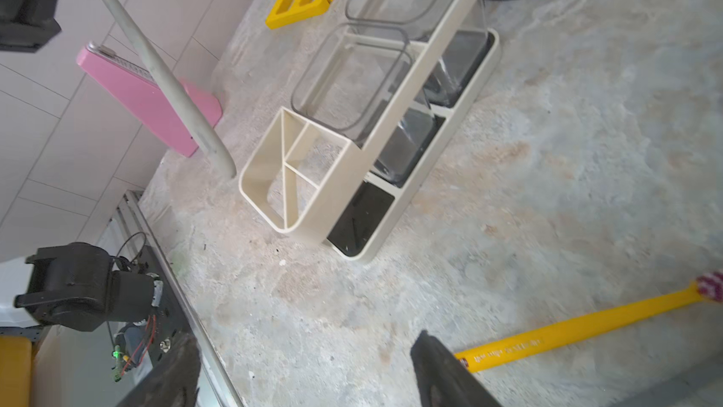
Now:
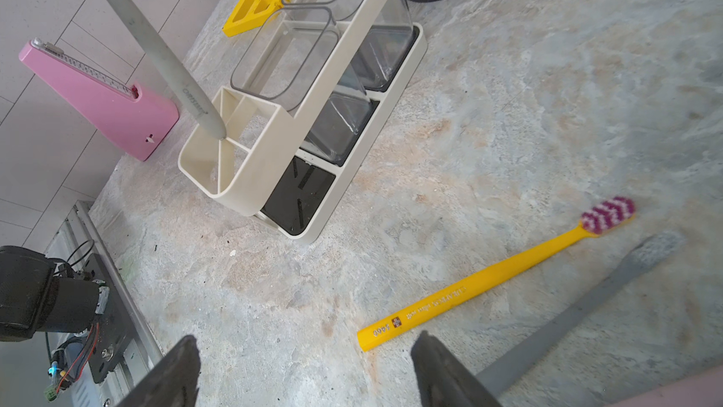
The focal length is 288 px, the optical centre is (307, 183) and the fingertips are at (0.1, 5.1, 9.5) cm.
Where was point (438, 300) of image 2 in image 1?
[512, 347]
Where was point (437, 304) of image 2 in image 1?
[510, 351]
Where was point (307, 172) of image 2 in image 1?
[362, 188]
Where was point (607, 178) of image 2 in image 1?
out of view
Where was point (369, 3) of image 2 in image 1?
[448, 22]
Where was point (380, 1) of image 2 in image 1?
[459, 17]
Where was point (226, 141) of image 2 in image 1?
[290, 170]
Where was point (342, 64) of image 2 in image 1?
[413, 90]
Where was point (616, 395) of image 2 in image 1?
out of view
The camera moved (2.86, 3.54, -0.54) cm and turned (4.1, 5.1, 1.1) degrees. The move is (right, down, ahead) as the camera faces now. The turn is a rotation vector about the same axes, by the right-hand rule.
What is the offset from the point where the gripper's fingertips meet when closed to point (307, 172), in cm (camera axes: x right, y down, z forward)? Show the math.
Same point in image 1: (362, 188)
Lens distortion: small
Corrected for the turn = (362, 188) rotated by (-4.1, -5.1, -1.1) degrees = (336, 208)
Shift in y = 208 − 172 = 36 px
Pixels from centre = 208 − 183 = 25 px
Depth = (focal length × move down − pixels from centre × move ahead) / shift = (288 × 3.54 − 25 × (-0.54)) / 36 = (1019.52 − (-13.5)) / 36 = 1033.02 / 36 = 28.7 cm
Right of the camera = (x − centre x) × depth / focal length = (307 − 307) × 28.7 / 288 = 0.0 cm
Down from the camera = (y − centre y) × depth / focal length = (172 − 183) × 28.7 / 288 = -1.1 cm
Offset = (right, down, depth) − fingertips = (0.0, -1.1, 28.7) − (0.1, 5.1, 9.5) = (-0.1, -6.2, 19.2) cm
If I closed now, would that point be between the fingertips? no
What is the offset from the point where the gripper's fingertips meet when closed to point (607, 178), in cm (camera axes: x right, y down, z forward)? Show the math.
Same point in image 1: out of view, so can't triangulate
Estimated depth ≈ 17.9 cm
Right of the camera = (x − centre x) × depth / focal length = (607 − 307) × 17.9 / 288 = 18.6 cm
Down from the camera = (y − centre y) × depth / focal length = (178 − 183) × 17.9 / 288 = -0.3 cm
Offset = (right, down, depth) − fingertips = (18.6, -0.3, 17.9) − (0.1, 5.1, 9.5) = (18.5, -5.4, 8.4) cm
If I closed now, would that point be between the fingertips? no
